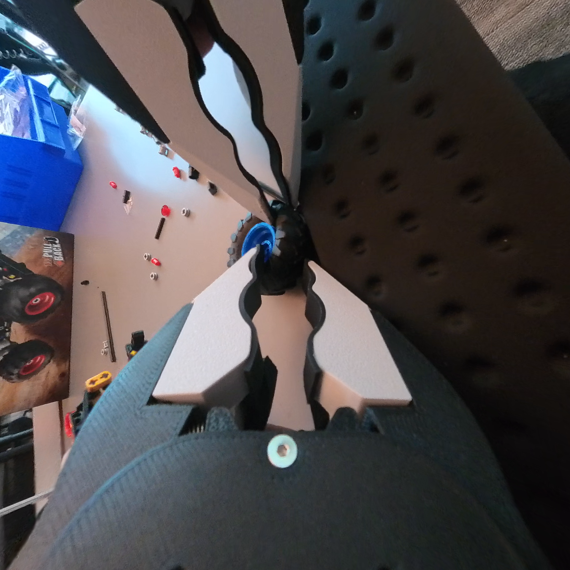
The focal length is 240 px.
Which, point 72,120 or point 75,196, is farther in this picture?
point 75,196

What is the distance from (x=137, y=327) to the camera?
0.881ft

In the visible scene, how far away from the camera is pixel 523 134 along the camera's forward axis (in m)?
0.09

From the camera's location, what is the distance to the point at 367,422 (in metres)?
0.06

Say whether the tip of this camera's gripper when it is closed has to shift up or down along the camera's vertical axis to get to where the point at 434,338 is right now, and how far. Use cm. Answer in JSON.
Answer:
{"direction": "down", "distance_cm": 3.7}

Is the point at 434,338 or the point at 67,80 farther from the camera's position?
the point at 67,80

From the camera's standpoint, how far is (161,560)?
1.45 inches

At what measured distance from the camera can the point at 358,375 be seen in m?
0.07

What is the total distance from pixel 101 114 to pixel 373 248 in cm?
46.1

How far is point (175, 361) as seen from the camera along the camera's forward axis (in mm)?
72

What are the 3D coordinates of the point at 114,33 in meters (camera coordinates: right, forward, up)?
(-0.056, 0.079, 0.083)

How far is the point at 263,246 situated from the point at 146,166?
0.23 m

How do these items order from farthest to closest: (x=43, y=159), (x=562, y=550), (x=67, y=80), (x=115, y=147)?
(x=67, y=80) > (x=43, y=159) > (x=115, y=147) > (x=562, y=550)

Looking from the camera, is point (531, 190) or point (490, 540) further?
point (531, 190)

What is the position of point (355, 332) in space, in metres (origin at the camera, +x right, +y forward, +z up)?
(0.025, 0.083, -0.016)

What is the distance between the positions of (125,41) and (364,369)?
13.2 centimetres

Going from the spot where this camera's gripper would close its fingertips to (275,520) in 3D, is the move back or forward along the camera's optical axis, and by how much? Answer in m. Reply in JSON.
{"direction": "back", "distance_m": 0.111}

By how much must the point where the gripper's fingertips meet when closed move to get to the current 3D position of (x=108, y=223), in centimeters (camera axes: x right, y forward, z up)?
(-23.9, 17.2, 6.7)

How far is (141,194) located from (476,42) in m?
0.30

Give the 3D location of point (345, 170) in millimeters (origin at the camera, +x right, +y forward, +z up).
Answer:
(31, 122, 58)

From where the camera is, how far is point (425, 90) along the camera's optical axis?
0.341 ft

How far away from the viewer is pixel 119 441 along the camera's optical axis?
54 millimetres

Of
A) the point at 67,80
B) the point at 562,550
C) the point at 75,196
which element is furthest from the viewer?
the point at 67,80

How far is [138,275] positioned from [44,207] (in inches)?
11.31

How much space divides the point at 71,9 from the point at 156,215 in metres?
0.20

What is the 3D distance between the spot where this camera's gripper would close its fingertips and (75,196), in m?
0.45

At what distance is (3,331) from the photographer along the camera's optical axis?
0.32 m
